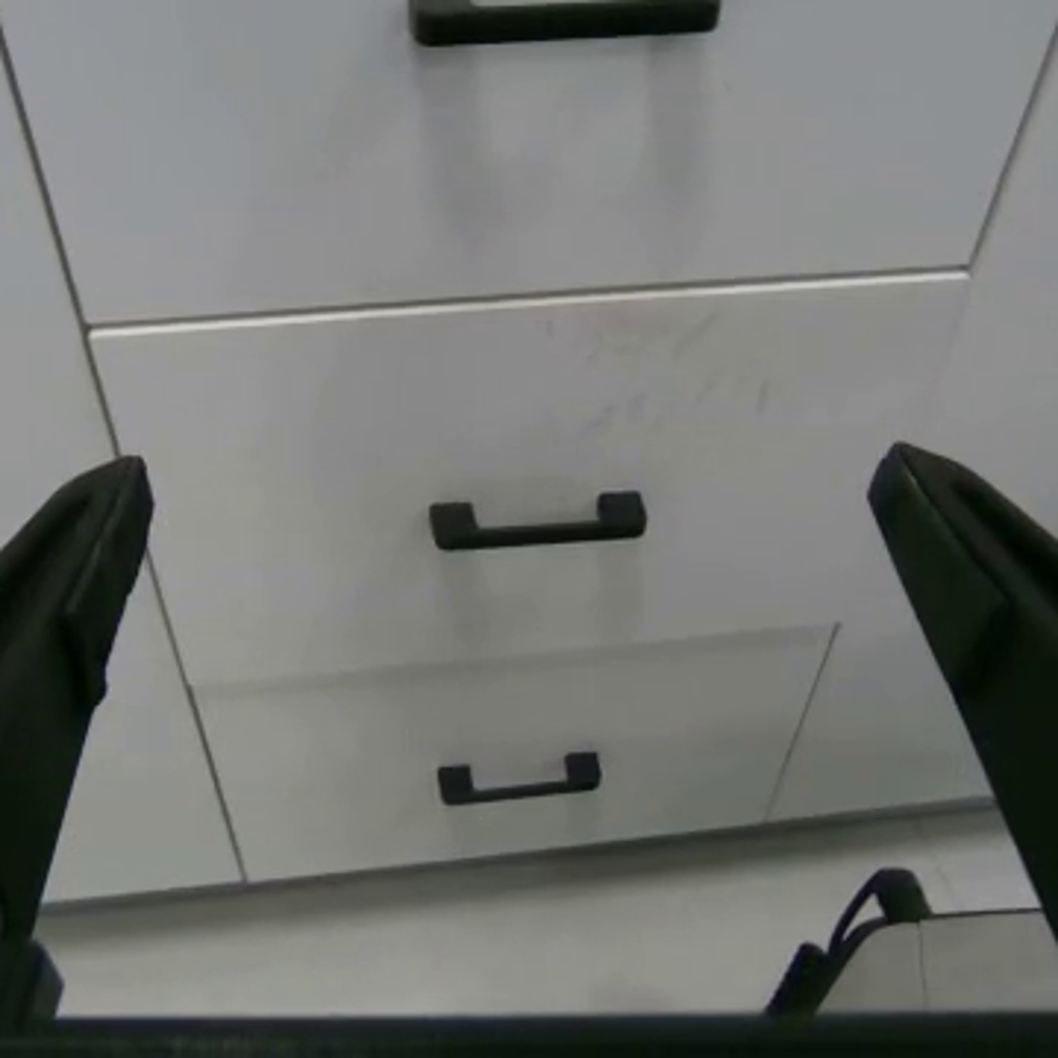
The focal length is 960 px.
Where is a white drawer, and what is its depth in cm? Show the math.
Location: (298, 163)
Edges: (42, 161), (1003, 161)
Apparent size = 1003 − 42 = 961 px
Real size ≈ 36.3 cm
Depth = focal length × real size ÷ apparent size = 960 × 36.3 ÷ 961 = 36.3 cm
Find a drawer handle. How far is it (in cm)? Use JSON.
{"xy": [580, 780], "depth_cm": 61.4}
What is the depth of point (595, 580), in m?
0.502
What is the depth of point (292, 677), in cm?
53.1
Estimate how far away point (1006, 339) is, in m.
0.423
